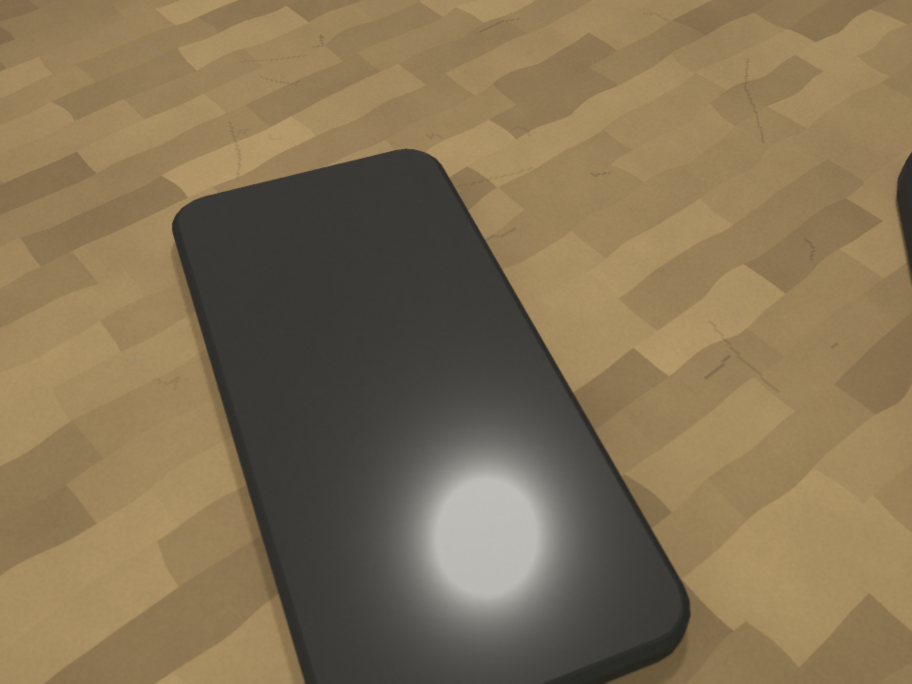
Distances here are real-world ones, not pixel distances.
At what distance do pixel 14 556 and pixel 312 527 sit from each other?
0.060 meters

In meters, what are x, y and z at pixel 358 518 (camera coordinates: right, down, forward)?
(-0.019, 0.034, 0.189)

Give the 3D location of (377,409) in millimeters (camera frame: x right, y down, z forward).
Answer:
(-16, 14, 206)

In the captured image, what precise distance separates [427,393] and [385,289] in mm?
32

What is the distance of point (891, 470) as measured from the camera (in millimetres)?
207

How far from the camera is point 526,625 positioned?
17.6cm

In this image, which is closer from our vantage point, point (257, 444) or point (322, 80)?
point (257, 444)

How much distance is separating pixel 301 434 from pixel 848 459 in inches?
4.56

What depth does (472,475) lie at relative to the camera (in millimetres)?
196

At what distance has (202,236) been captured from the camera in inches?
9.37

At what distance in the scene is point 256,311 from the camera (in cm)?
22.3

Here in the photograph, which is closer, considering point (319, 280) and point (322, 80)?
point (319, 280)

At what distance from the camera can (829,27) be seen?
312mm

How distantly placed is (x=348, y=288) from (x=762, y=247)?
0.106 metres

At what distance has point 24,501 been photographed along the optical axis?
0.658 feet

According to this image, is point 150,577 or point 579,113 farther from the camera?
point 579,113

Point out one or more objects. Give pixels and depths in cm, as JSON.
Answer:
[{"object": "phone", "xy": [415, 441], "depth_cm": 20.1}]

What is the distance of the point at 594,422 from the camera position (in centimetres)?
21.4
